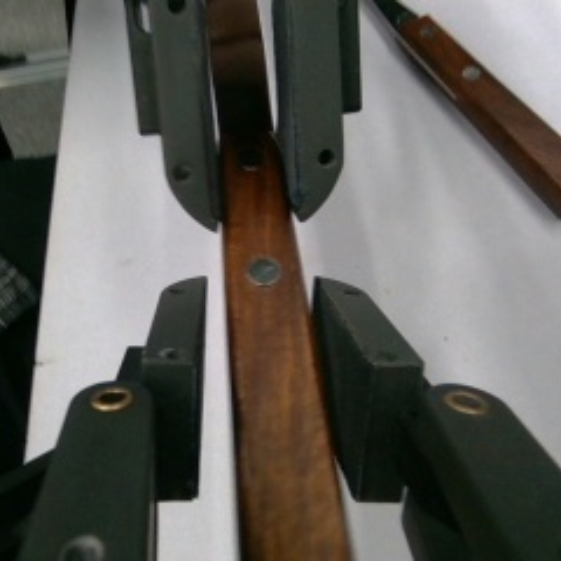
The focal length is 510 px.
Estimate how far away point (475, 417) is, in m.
0.060
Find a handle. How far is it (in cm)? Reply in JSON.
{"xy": [552, 169], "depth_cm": 16.1}
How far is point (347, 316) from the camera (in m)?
0.075
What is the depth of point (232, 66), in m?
0.100
